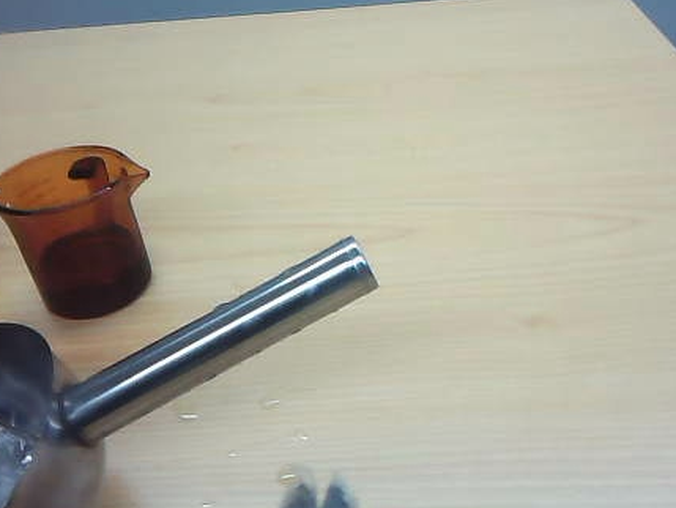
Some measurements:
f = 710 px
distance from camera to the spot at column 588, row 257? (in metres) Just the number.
0.332
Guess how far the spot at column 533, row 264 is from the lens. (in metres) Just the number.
0.332
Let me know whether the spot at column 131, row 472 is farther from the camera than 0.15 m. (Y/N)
Y.
